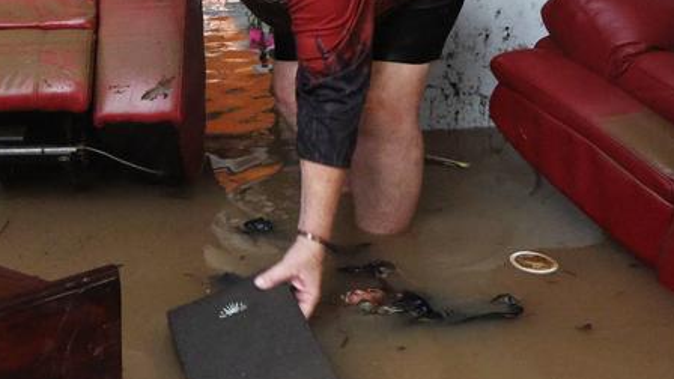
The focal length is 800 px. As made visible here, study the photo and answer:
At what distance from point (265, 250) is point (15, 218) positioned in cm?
67

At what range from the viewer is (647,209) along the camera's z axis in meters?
1.60

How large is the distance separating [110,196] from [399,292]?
0.87 metres

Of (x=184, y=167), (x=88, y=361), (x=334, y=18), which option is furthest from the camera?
(x=184, y=167)

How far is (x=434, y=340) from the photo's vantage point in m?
1.49

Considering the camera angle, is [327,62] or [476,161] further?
[476,161]

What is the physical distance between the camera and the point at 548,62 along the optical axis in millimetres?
2007

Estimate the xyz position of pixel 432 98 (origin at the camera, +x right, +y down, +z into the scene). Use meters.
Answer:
(0.30, -0.29, 2.60)

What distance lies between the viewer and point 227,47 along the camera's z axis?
3530 mm

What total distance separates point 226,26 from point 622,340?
9.36ft

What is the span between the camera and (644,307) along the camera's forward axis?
1.61m

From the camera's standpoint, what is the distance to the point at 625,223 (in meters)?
1.67

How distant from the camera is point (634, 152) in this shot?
5.37 feet

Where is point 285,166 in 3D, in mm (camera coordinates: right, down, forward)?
(-149, -66, 2277)

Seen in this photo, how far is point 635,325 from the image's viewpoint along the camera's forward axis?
5.08ft

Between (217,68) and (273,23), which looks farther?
(217,68)

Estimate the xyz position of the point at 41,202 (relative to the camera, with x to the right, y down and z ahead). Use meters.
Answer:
(-0.78, 0.03, 2.05)

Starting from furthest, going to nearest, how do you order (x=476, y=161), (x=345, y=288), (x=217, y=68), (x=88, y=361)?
(x=217, y=68) → (x=476, y=161) → (x=345, y=288) → (x=88, y=361)

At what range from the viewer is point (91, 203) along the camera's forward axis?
2038mm

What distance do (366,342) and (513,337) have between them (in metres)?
0.27

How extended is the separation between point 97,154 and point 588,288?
118 centimetres

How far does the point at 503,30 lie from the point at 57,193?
1.44 metres

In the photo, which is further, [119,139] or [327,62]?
[119,139]
